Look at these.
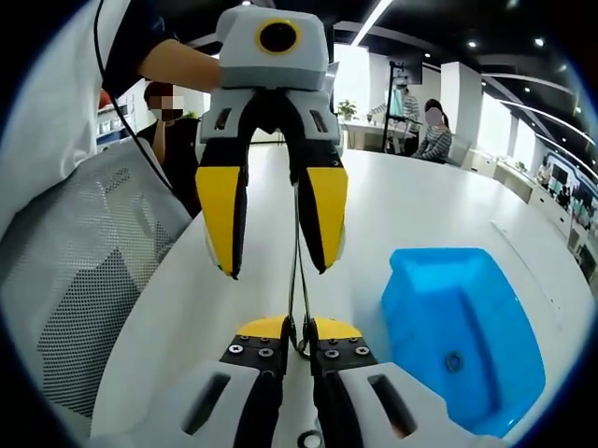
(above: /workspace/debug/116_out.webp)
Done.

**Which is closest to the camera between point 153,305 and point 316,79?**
Point 316,79

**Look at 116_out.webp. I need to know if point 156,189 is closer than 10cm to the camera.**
No

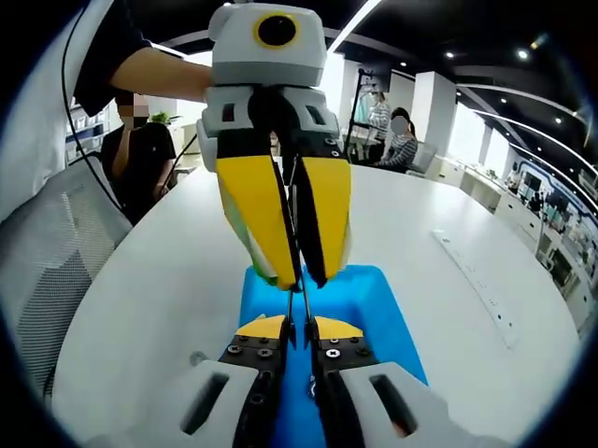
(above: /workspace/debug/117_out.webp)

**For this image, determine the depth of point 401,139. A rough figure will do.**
172cm

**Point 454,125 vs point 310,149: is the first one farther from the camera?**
Yes

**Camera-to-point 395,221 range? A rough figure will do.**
37cm

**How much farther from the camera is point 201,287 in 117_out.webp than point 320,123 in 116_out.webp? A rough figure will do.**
8cm

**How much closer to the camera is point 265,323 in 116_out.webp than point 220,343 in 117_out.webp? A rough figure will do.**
5cm

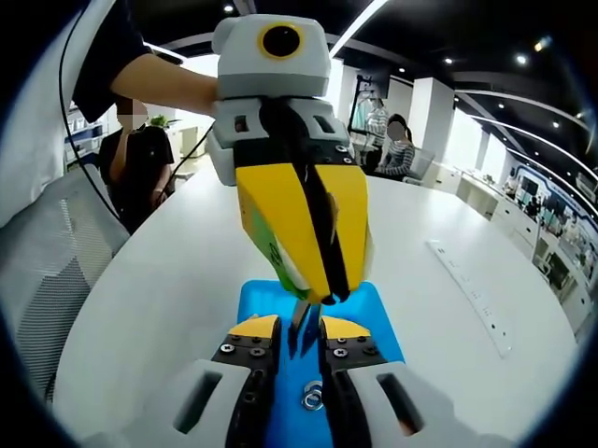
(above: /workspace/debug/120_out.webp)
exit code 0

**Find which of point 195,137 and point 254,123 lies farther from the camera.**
Point 195,137

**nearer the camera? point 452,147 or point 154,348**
Point 154,348

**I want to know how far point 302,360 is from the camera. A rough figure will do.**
15cm

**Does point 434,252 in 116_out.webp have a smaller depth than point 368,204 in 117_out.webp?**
Yes

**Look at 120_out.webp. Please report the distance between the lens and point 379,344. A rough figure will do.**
14cm

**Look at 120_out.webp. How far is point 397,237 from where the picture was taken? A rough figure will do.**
36cm

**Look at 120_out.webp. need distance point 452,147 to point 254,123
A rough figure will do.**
494cm

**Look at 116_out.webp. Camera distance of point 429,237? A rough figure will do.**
24cm

